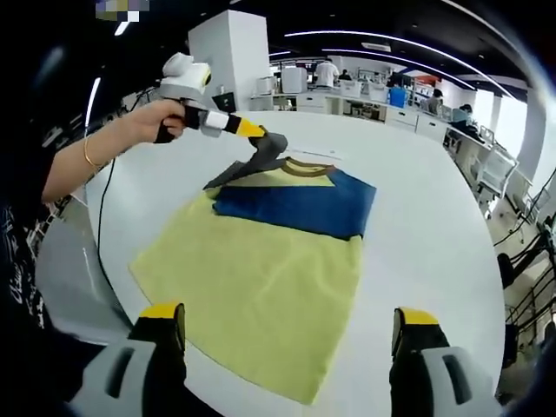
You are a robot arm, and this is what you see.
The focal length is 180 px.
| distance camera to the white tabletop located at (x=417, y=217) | 29.0 cm. |
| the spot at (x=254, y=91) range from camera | 243.7 cm. |
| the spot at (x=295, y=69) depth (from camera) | 173.8 cm. |
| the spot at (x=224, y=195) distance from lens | 36.4 cm. |
